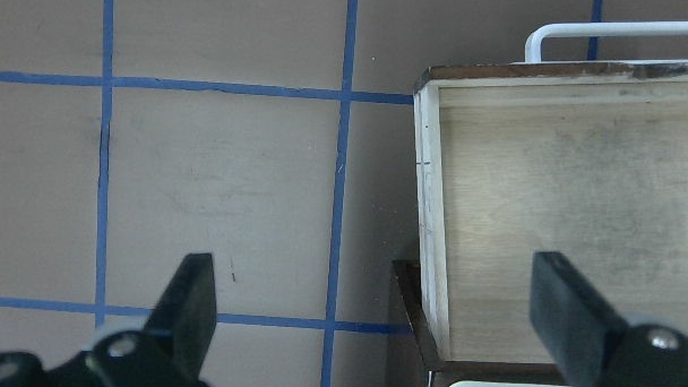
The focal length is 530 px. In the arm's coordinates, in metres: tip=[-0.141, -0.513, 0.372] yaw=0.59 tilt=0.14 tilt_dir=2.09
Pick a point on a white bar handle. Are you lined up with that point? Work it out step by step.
White bar handle: at (661, 27)
Spot straight below the gripper: (351, 141)
Offset right in the picture ≈ 0.228 m
Offset up in the picture ≈ 0.095 m
Picture right, in the arm's axes = (cos(yaw), sin(yaw)) = (cos(0.59), sin(0.59)) = (0.831, 0.556)
Picture up, in the arm's axes = (-sin(yaw), cos(yaw)) = (-0.556, 0.831)
Move = offset right × picture right + offset up × picture up = 0.228 × (0.831, 0.556) + 0.095 × (-0.556, 0.831) = (0.137, 0.206) m
Target = tip + move = (-0.141, -0.513) + (0.137, 0.206) = (-0.004, -0.307) m
Distance to move = √(0.137² + 0.206²) = 0.247 m
Lined up (within 0.02 m)? 0.247 ≥ 0.02, so no
